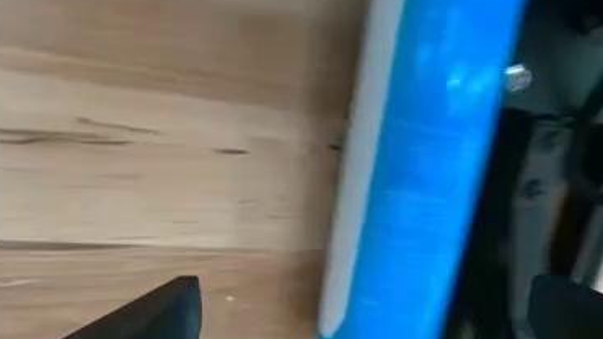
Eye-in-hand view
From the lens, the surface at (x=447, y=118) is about 6.5 in away.
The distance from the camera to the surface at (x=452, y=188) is 6.7 in.
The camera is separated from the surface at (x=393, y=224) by 6.7 in.
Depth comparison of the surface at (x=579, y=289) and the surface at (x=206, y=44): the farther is the surface at (x=206, y=44).
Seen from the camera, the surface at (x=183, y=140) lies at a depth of 7.5 in.
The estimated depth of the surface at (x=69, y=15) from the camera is 6.6 in.
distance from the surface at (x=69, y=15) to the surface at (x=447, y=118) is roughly 4.8 in
